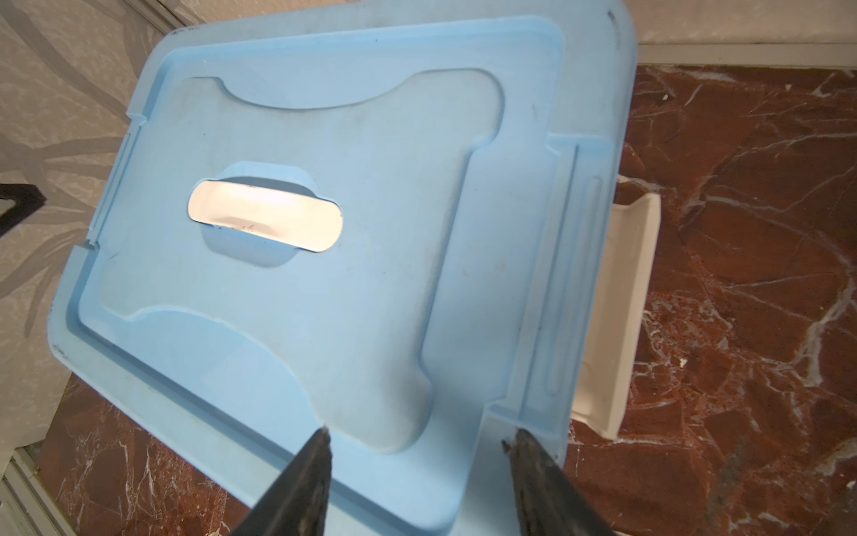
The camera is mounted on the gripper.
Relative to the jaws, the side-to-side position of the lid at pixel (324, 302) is 42 millimeters left.
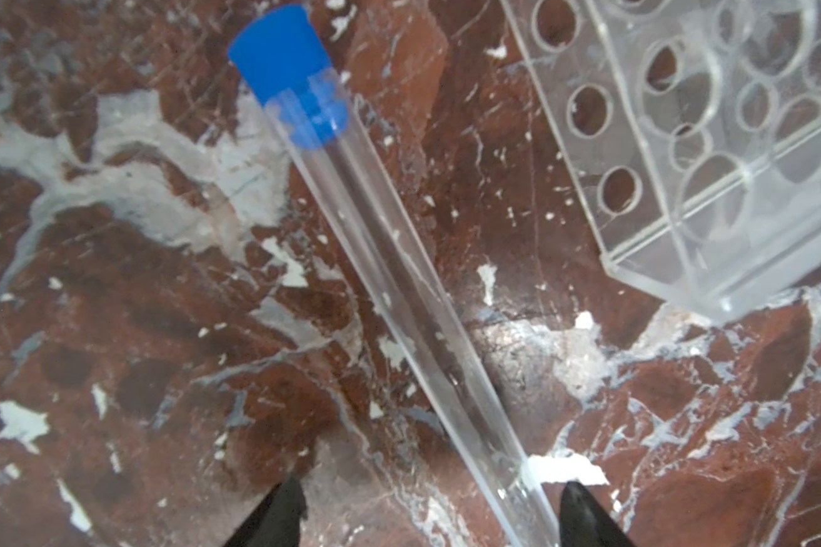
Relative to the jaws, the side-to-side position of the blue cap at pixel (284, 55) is 25 millimeters left.
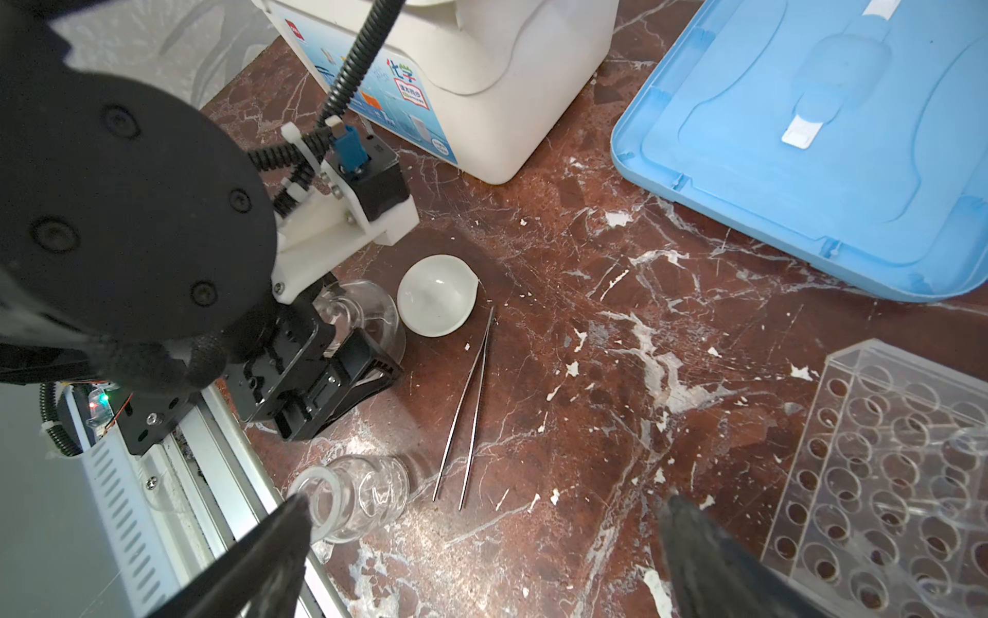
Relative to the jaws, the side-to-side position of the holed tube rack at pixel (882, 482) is 223 millimeters right.
